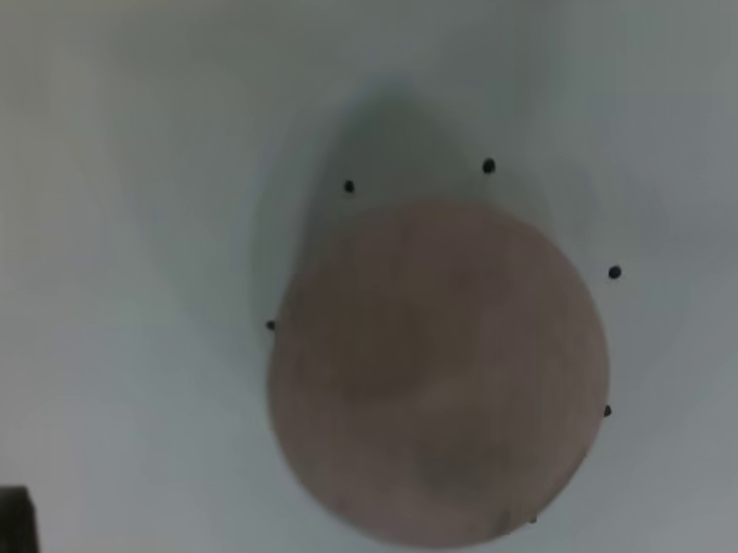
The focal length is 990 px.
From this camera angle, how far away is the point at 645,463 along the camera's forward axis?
0.725 ft

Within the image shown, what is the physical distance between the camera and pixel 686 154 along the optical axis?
8.39 inches

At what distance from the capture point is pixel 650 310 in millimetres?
217

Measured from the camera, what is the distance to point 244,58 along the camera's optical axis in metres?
0.215

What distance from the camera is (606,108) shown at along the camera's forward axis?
21.3 centimetres

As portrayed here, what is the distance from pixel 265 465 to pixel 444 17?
106 millimetres

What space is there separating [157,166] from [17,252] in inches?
1.45

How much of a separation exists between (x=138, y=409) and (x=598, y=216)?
11.0 centimetres

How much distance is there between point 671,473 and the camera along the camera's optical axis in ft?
0.725

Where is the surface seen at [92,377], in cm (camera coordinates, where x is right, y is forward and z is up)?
(-6.2, 22.4, -2.3)

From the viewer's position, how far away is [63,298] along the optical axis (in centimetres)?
22.2

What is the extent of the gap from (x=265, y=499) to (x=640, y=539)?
85 millimetres

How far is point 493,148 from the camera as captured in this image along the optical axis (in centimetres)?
21.4

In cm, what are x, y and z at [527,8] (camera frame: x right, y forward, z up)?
(3.3, 21.1, 5.6)

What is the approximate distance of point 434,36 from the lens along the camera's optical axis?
0.698 feet

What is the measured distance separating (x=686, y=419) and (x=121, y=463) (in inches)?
4.98

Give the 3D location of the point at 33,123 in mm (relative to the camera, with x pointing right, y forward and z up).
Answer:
(-72, 218, 33)

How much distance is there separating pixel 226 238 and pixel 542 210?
6.9cm
